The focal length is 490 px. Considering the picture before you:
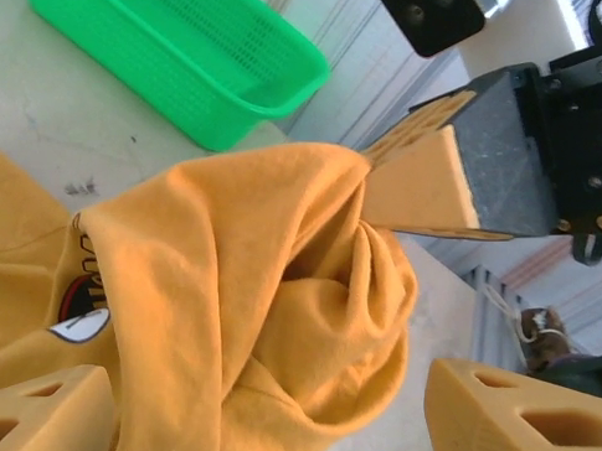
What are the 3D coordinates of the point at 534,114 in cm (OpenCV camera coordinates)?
(8.5, -4.1, 18.2)

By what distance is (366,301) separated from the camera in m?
0.153

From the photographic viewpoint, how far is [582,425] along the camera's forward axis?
0.075 meters

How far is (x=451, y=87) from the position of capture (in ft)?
2.131

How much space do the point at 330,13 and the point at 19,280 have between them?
523mm

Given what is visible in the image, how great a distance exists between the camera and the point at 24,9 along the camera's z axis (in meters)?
0.530

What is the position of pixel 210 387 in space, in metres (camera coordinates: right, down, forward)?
(-0.026, 0.046, 0.138)

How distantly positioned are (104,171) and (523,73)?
380 millimetres

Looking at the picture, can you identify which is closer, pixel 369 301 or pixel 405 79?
pixel 369 301

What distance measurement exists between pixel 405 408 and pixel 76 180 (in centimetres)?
38.0

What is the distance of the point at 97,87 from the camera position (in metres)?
0.518

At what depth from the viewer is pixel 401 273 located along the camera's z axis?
16.8 cm

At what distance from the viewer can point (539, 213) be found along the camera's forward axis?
0.179 meters

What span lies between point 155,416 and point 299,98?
465 millimetres

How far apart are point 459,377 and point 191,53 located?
0.666 m

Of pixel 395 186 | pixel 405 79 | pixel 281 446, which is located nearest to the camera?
pixel 281 446

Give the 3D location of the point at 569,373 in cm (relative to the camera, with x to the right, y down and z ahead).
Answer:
(23.0, 12.7, 43.9)

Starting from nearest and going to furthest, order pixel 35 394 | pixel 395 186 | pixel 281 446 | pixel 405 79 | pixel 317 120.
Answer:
pixel 35 394, pixel 281 446, pixel 395 186, pixel 405 79, pixel 317 120

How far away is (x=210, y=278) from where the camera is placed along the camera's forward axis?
0.486 feet

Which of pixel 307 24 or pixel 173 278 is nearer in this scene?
pixel 173 278

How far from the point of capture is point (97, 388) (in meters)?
0.086

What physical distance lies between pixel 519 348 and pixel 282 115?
44.0 cm

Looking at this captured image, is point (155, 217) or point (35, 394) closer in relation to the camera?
point (35, 394)
